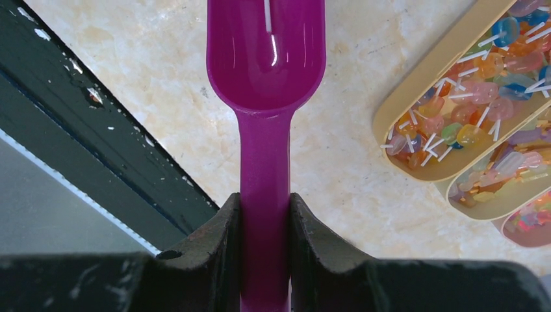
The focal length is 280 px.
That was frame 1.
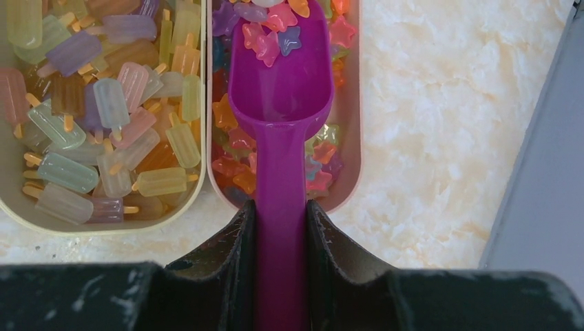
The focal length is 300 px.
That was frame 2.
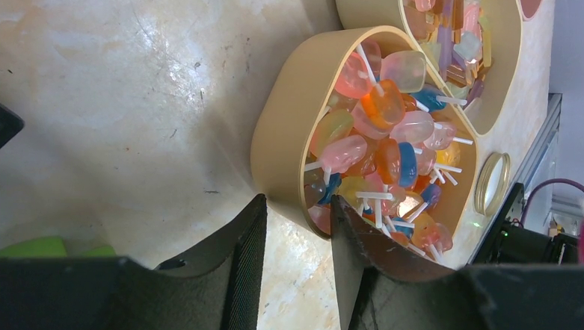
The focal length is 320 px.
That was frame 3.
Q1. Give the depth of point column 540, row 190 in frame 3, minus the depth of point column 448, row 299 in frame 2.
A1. 23.1 inches

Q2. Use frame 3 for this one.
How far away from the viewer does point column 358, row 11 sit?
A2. 6.2 inches

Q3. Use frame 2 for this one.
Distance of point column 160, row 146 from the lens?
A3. 7.1 inches

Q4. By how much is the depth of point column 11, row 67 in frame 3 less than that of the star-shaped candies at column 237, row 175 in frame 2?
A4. 3.9 inches

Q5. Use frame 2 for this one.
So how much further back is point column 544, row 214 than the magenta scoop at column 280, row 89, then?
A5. 5.3 inches

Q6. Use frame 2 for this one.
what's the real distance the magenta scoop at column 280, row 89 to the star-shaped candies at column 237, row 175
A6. 2.5 inches

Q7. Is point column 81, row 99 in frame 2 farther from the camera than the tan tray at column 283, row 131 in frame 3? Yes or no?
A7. yes

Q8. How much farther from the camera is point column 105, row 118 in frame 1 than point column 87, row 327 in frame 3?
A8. 10.0 inches

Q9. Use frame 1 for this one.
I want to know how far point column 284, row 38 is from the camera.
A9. 5.4 inches

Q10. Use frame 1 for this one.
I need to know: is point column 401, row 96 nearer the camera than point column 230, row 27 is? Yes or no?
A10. no

